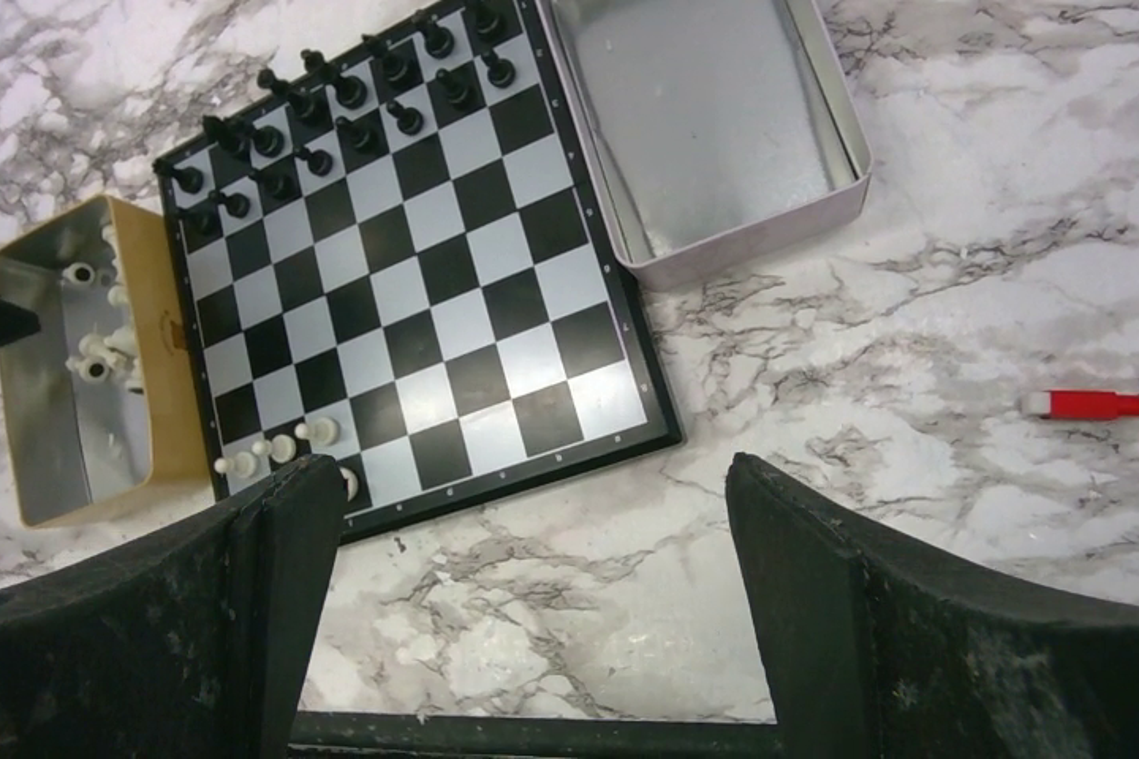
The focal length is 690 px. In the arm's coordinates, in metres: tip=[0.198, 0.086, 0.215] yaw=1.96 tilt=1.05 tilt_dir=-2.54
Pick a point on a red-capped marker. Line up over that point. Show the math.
Red-capped marker: pixel (1057, 404)
Spot straight below the gripper: (688, 473)
Offset right in the picture: about 0.155 m
Offset up in the picture: about 0.027 m
Picture right, in the arm's axes = (cos(yaw), sin(yaw)) = (cos(1.96), sin(1.96)) = (-0.379, 0.925)
Picture up, in the arm's axes = (-sin(yaw), cos(yaw)) = (-0.925, -0.379)
Move = offset right * picture right + offset up * picture up = 0.155 * (-0.379, 0.925) + 0.027 * (-0.925, -0.379) = (-0.084, 0.133) m
Goal = tip + move = (0.198, 0.086) + (-0.084, 0.133) = (0.114, 0.219) m
Length of the move = sqrt((-0.084)^2 + 0.133^2) = 0.157 m
Lined up already (within 0.02 m)? 0.157 >= 0.02, so no
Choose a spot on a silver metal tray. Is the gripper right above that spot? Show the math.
Silver metal tray: pixel (722, 135)
Spot straight below the gripper: (688, 473)
Offset right in the picture: about 0.024 m
Offset up in the picture: about 0.170 m
Picture right, in the arm's axes = (cos(yaw), sin(yaw)) = (cos(1.96), sin(1.96)) = (-0.379, 0.925)
Picture up, in the arm's axes = (-sin(yaw), cos(yaw)) = (-0.925, -0.379)
Move = offset right * picture right + offset up * picture up = 0.024 * (-0.379, 0.925) + 0.170 * (-0.925, -0.379) = (-0.166, -0.042) m
Goal = tip + move = (0.198, 0.086) + (-0.166, -0.042) = (0.032, 0.044) m
Length of the move = sqrt((-0.166)^2 + (-0.042)^2) = 0.171 m
Lined up (within 0.02 m)? 0.171 >= 0.02, so no
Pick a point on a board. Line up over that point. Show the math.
Board: pixel (410, 301)
Spot straight below the gripper: (688, 473)
Offset right in the picture: about -0.146 m
Offset up in the picture: about 0.095 m
Picture right, in the arm's axes = (cos(yaw), sin(yaw)) = (cos(1.96), sin(1.96)) = (-0.379, 0.925)
Picture up, in the arm's axes = (-sin(yaw), cos(yaw)) = (-0.925, -0.379)
Move = offset right * picture right + offset up * picture up = -0.146 * (-0.379, 0.925) + 0.095 * (-0.925, -0.379) = (-0.033, -0.171) m
Goal = tip + move = (0.198, 0.086) + (-0.033, -0.171) = (0.165, -0.085) m
Length of the move = sqrt((-0.033)^2 + (-0.171)^2) = 0.174 m
Lined up already (within 0.02 m)? 0.174 >= 0.02, so no
